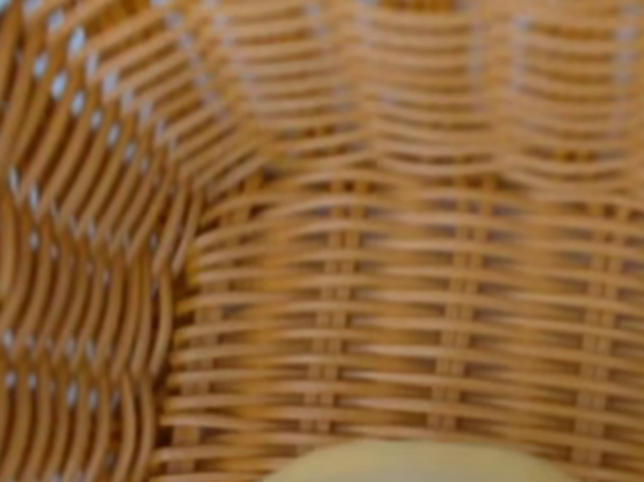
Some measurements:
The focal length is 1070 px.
How far does the light tan basket located at column 342, row 283 sit from the surface at column 587, row 301, in millimetres?
46 millimeters
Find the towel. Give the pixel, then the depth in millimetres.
I can't spot any towel.
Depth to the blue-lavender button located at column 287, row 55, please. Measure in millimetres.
I'd need a view that shows the blue-lavender button, and this one doesn't.
